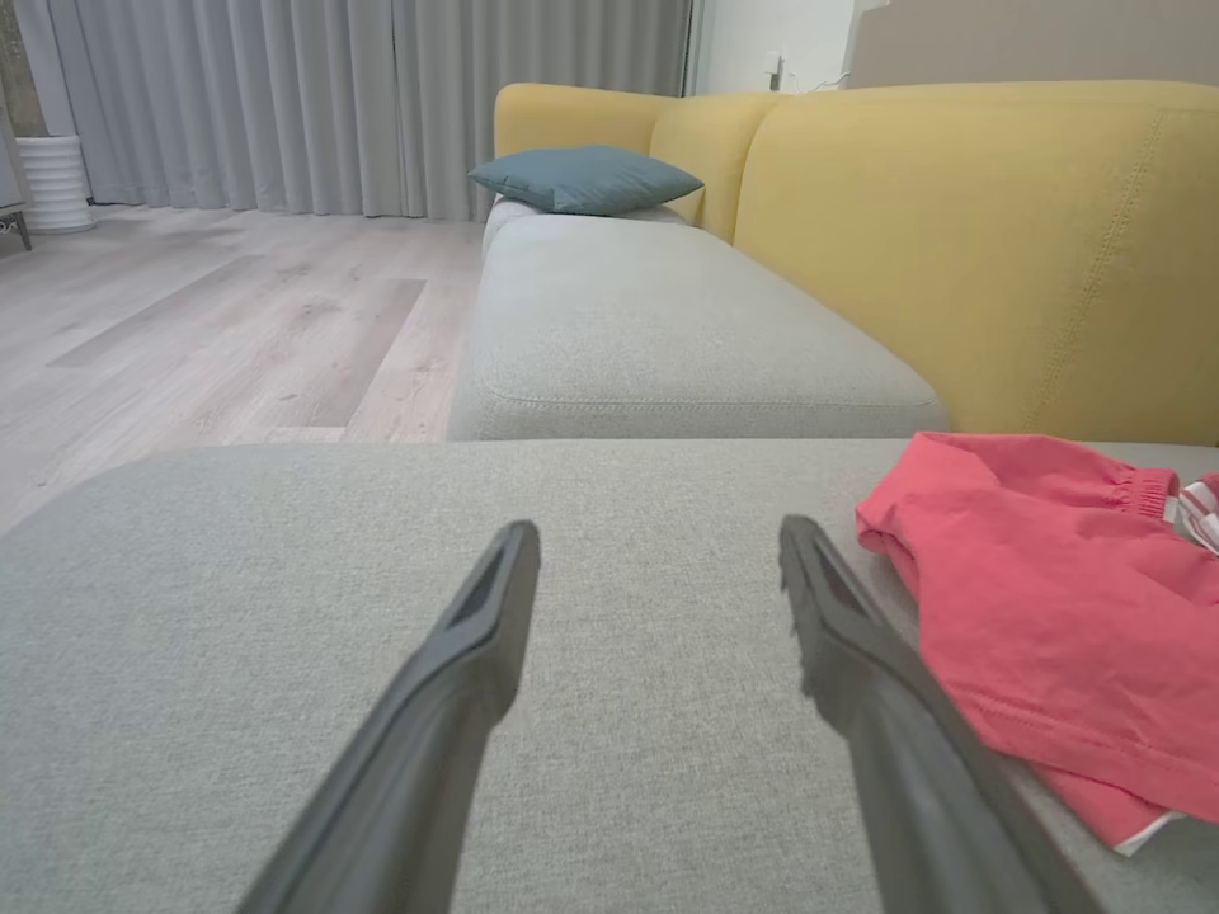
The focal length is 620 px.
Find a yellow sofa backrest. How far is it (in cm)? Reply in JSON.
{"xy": [1058, 232], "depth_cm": 61.6}
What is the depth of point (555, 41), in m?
3.083
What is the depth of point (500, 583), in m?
0.089
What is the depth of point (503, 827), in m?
0.199
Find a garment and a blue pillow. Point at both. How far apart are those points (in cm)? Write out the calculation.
Garment: pixel (1104, 645), depth ≈ 21.9 cm
Blue pillow: pixel (589, 179), depth ≈ 156.8 cm
Gap across the image ≈ 89.6 cm
Depth gap = 156.8 - 21.9 = 134.9 cm
Straight-line distance = sqrt(gap across the image^2 + depth gap^2) = sqrt(89.6^2 + 134.9^2) = 161.9 cm
